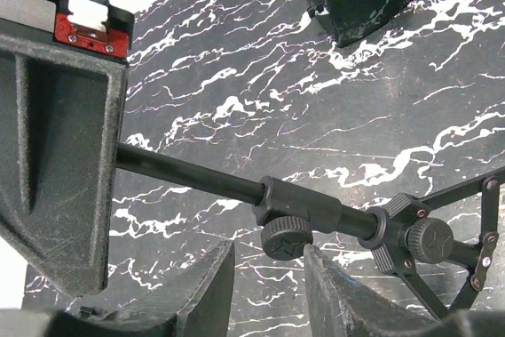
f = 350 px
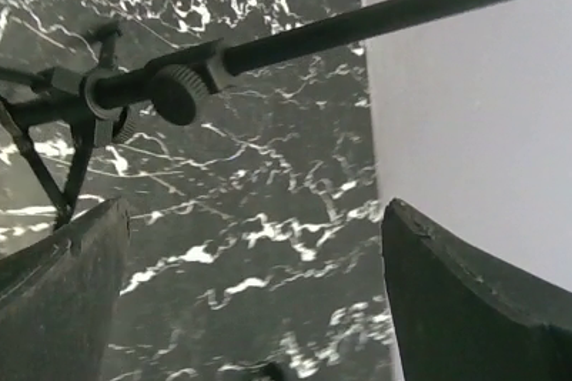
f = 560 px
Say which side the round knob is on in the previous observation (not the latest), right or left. right
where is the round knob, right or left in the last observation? left
